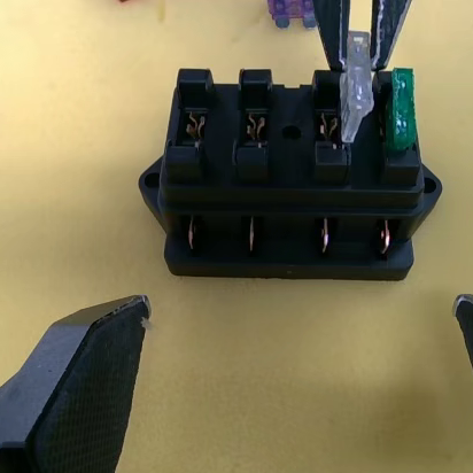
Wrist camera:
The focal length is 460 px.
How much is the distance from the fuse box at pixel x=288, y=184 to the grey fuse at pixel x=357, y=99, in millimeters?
~22 mm
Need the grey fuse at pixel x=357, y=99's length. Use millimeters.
~20 mm
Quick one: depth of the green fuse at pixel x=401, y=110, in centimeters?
~9.5 cm
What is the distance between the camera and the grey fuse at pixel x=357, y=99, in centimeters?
~8.9 cm
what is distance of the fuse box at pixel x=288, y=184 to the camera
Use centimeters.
~10.0 cm
